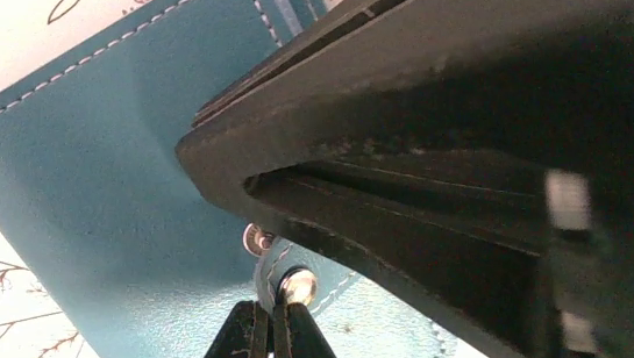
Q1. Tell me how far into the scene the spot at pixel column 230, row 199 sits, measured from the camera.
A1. 9.0cm.

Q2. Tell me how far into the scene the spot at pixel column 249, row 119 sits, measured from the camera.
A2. 6.9cm.

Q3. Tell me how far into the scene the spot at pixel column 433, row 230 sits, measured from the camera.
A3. 8.2cm.

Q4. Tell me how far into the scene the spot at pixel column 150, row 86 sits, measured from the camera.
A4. 9.1cm.

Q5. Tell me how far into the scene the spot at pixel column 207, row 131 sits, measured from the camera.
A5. 8.1cm.

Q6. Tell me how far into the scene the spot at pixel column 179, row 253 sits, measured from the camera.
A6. 10.3cm.

